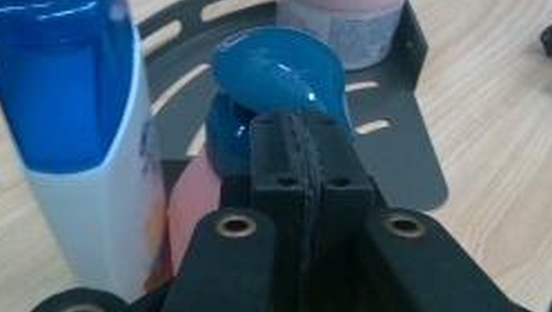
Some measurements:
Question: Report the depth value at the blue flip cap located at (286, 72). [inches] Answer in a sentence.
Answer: The blue flip cap located at (286, 72) lies at roughly 5.0 inches from the camera.

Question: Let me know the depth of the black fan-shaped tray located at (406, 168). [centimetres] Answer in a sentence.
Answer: The distance from the camera to the black fan-shaped tray located at (406, 168) is 29.6 centimetres.

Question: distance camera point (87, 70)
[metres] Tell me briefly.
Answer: The distance from the camera to point (87, 70) is 0.106 metres.

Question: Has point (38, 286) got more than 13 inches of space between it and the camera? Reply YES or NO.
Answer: NO

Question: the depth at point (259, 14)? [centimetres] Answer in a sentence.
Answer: The estimated depth of point (259, 14) from the camera is 39.9 centimetres.

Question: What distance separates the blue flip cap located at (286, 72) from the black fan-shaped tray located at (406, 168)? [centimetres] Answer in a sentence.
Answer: The vector from the blue flip cap located at (286, 72) to the black fan-shaped tray located at (406, 168) has a length of 18.8 centimetres.

